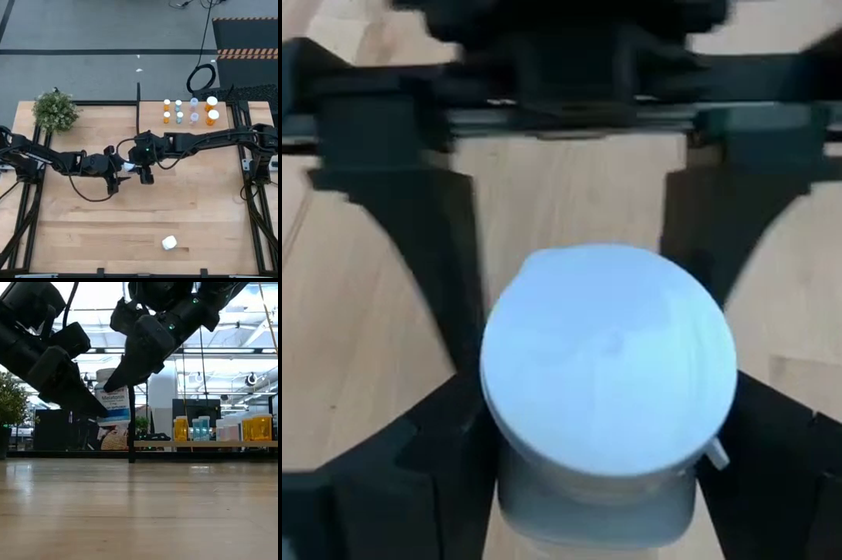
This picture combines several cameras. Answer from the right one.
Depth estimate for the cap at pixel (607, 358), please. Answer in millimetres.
76 mm

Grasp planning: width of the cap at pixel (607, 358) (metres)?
0.038 m

